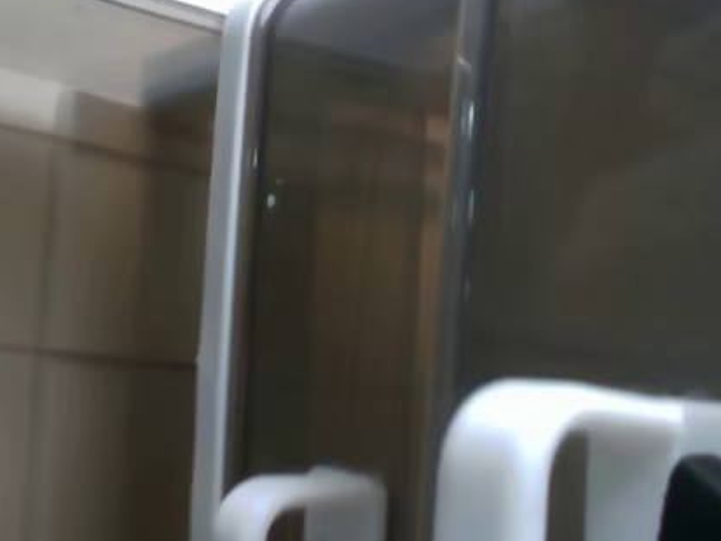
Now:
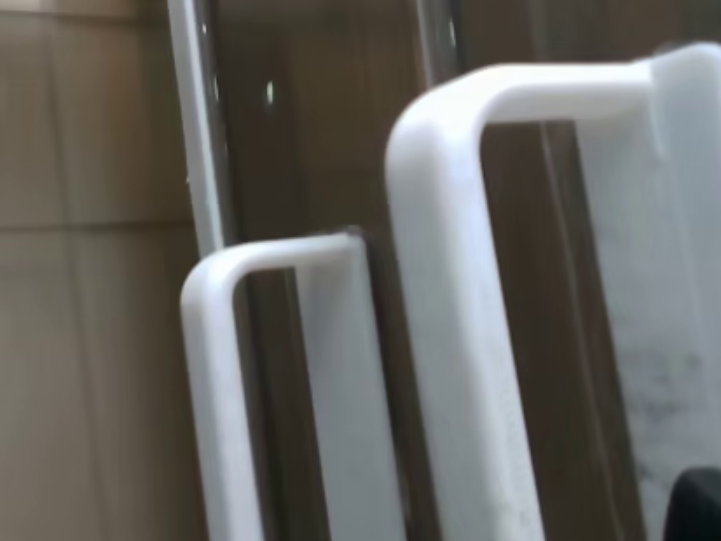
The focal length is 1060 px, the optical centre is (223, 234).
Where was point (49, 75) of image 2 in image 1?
[52, 198]
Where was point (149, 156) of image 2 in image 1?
[132, 291]
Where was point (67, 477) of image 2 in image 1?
out of view
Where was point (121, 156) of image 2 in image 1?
[106, 288]
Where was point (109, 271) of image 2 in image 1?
[72, 402]
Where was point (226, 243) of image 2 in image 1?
[233, 439]
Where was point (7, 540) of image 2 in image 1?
out of view
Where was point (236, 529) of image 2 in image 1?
out of view
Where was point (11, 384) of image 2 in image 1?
out of view
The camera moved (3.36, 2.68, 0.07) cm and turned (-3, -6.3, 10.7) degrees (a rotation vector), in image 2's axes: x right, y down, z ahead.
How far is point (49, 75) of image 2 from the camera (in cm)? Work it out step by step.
Same point in image 1: (52, 198)
Lens distortion: small
Corrected for the turn = (52, 198) rotated by (3, 6.3, -10.7) degrees = (160, 165)
Disparity in x = 160 - 49 = 111 px
Pixels from centre = 160 - 223 = -63 px
Depth = (focal length * move right - pixels from centre * move ahead) / disparity = (1060 * 3.36 - (-63) * 0.07) / 111 = (3561.6 - (-4.41)) / 111 = 3566.01 / 111 = 32.1 cm
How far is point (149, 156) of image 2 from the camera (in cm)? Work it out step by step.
Same point in image 1: (132, 291)
Lens distortion: small
Corrected for the turn = (132, 291) rotated by (3, 6.3, -10.7) degrees = (255, 241)
Disparity in x = 255 - 149 = 106 px
Pixels from centre = 255 - 223 = 32 px
Depth = (focal length * move right - pixels from centre * move ahead) / disparity = (1060 * 3.36 - 32 * 0.07) / 106 = (3561.6 - 2.24) / 106 = 3559.36 / 106 = 33.6 cm
